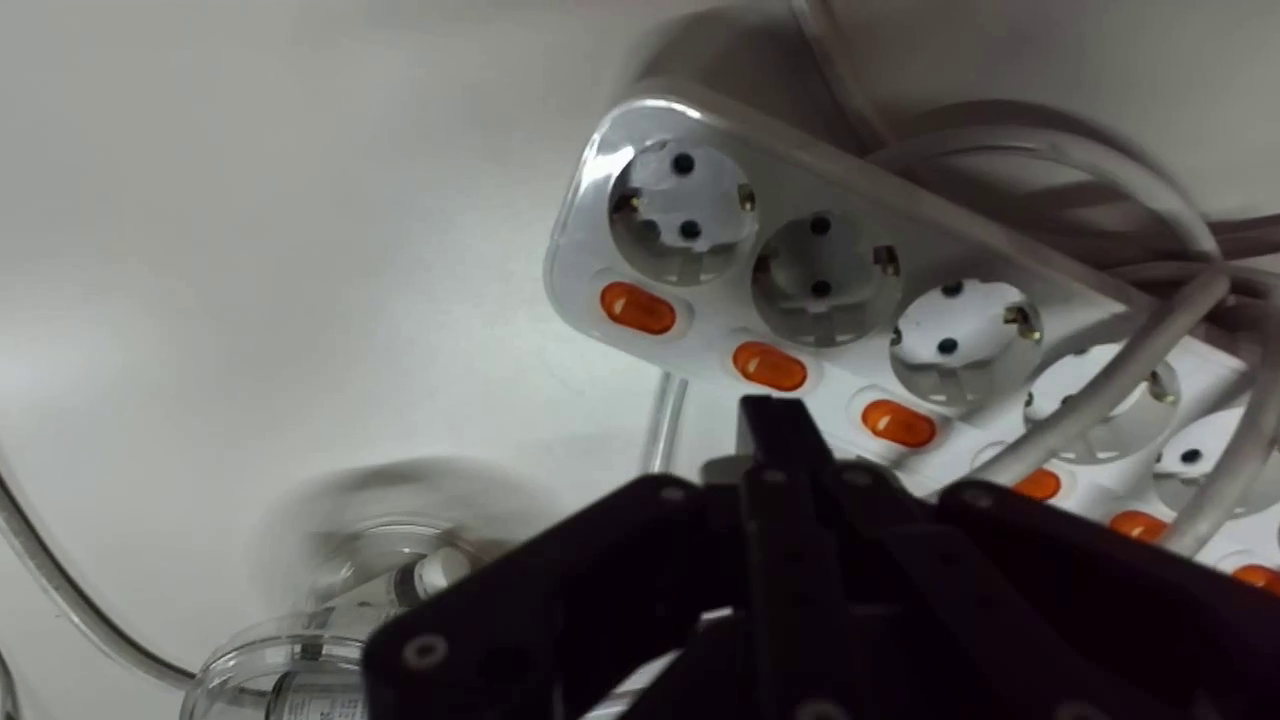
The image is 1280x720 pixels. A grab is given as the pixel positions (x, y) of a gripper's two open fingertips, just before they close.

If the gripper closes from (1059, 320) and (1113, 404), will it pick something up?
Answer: Yes

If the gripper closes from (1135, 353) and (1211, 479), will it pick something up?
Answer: No

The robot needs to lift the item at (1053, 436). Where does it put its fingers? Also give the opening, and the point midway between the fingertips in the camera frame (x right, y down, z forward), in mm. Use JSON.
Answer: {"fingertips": [[1038, 297], [1115, 432]], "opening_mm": 47, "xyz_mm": [112, 1, 189]}

